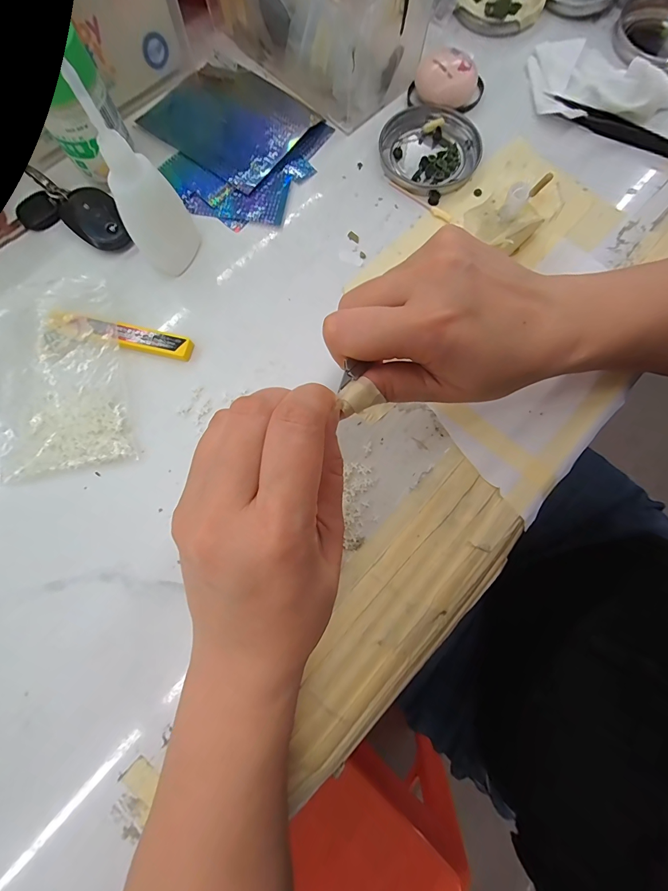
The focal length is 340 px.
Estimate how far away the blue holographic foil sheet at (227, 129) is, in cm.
28.5
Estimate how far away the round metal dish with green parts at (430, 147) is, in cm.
27.6
